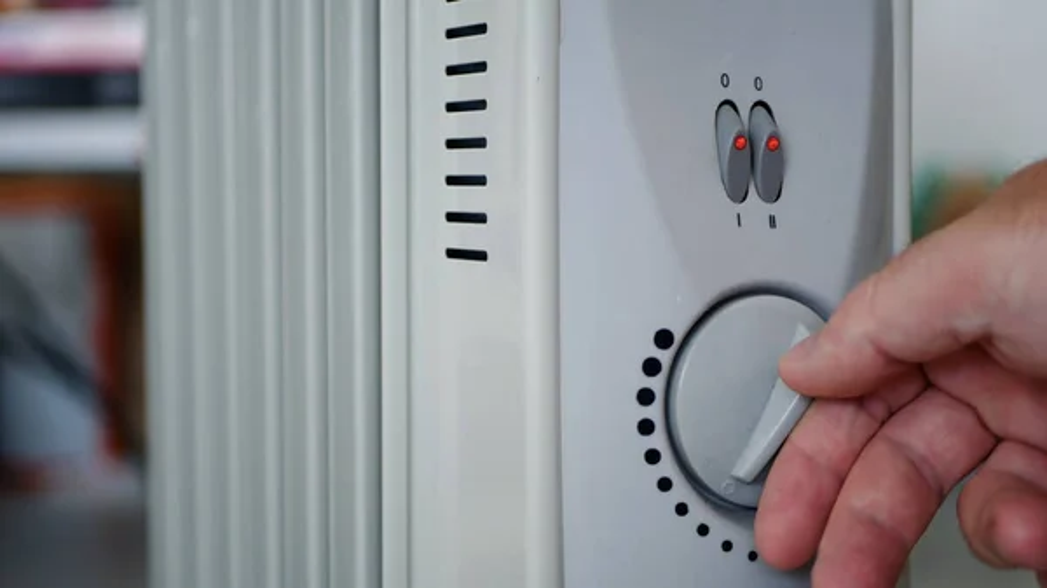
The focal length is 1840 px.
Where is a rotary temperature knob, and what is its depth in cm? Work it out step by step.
Location: (735, 395)
Edge pixels: (711, 499), (761, 295)
Size in the image = √((761 − 711)² + (499 − 295)²) = 210 px
Physical size ≈ 4.9 cm
Depth = focal length × physical size ÷ size in the image = 1840 × 4.9 ÷ 210 = 42.9 cm
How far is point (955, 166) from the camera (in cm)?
55.8
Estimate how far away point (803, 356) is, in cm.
42.8
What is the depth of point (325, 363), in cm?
45.3
